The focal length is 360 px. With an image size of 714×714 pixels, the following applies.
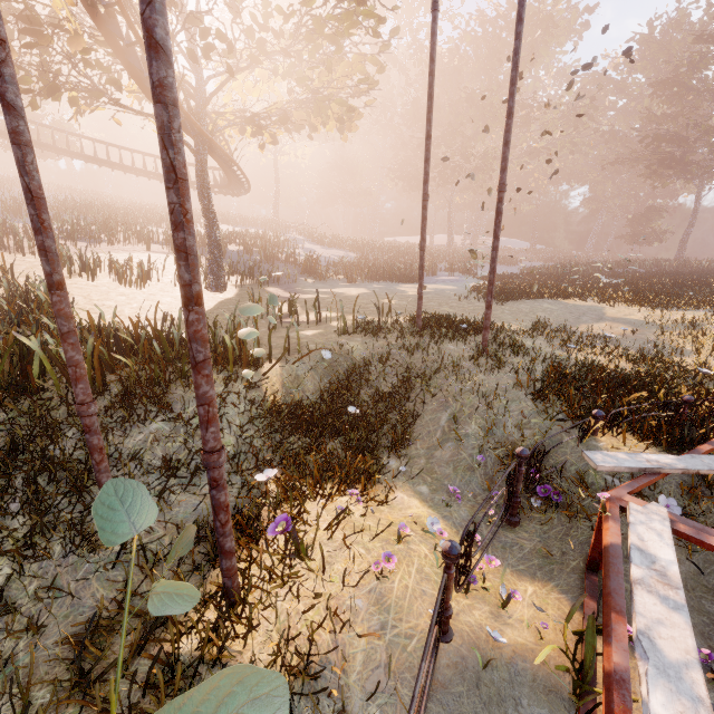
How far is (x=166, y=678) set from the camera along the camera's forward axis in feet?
9.94

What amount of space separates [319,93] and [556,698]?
65.5ft

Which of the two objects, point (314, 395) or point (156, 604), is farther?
point (314, 395)

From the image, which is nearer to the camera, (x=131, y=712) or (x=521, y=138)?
(x=131, y=712)

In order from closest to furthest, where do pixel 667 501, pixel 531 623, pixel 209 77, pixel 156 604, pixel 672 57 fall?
pixel 156 604 < pixel 531 623 < pixel 667 501 < pixel 209 77 < pixel 672 57

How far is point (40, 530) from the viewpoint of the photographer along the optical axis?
4.02m

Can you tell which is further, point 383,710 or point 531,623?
point 531,623

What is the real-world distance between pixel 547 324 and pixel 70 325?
544 inches

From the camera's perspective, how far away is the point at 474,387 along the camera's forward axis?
7395mm

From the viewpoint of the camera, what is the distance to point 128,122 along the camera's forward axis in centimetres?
6062

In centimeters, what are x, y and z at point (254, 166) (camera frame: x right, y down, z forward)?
(-2164, -4033, 7569)

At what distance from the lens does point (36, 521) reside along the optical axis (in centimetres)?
408

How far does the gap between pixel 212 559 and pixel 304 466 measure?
2.16 metres

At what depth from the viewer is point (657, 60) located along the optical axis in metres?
52.8

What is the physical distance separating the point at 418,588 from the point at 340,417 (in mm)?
3727

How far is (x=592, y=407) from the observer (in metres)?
6.28

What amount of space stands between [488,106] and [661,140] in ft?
66.6

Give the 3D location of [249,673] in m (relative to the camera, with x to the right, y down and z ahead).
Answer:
(-0.41, 1.20, 1.35)

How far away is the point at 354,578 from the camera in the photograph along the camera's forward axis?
12.2 ft

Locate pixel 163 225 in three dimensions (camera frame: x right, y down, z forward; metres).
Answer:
(-17.74, -12.01, 32.72)

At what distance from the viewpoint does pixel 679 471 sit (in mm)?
4168

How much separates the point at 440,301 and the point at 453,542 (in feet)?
48.1

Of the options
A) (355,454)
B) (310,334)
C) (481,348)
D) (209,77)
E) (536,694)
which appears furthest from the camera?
(209,77)
